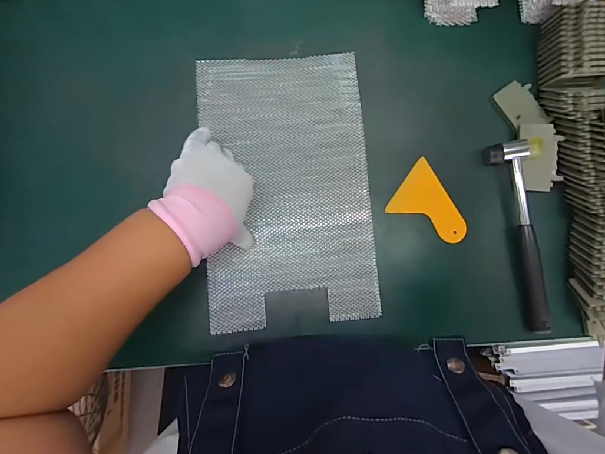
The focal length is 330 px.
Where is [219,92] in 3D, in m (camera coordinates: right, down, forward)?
(-0.103, -0.166, 0.408)

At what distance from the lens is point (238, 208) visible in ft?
1.030

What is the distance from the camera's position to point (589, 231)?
1.323 feet

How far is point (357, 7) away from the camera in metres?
0.427

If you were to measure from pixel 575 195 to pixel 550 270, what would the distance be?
99 mm

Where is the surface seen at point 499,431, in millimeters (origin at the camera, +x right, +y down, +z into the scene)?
(127, 133, 213)

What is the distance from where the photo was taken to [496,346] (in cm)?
56.0

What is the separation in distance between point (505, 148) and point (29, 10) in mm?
601

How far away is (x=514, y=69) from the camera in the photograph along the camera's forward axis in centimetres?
44.3

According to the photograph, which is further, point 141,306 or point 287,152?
point 287,152

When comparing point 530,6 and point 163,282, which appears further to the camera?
point 530,6

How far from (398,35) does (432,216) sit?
0.242m

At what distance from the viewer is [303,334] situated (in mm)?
380

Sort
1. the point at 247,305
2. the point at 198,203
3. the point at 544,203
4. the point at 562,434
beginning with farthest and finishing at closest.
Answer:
1. the point at 544,203
2. the point at 247,305
3. the point at 198,203
4. the point at 562,434

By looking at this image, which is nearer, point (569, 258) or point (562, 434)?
point (562, 434)

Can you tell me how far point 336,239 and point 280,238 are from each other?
6.9 cm

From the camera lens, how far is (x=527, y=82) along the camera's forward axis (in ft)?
1.445

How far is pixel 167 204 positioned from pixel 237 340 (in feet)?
0.601

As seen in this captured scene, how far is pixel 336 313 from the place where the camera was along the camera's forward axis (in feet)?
1.281

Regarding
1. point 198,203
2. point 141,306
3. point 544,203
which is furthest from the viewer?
point 544,203

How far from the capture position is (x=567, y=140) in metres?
0.419

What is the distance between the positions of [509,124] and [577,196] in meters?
0.121

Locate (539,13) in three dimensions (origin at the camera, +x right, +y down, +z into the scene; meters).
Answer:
(0.317, -0.286, 0.441)
